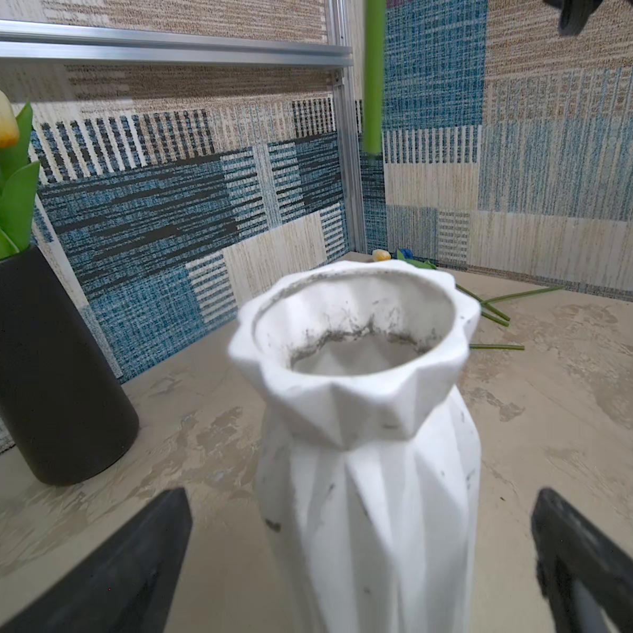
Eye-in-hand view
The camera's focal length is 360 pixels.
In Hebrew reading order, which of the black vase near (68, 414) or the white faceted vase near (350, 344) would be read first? the white faceted vase
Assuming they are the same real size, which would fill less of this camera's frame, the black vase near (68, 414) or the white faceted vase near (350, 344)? the black vase
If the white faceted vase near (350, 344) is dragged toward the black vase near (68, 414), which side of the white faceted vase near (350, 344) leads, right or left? left
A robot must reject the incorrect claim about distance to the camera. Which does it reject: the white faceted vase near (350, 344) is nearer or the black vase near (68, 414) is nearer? the black vase is nearer
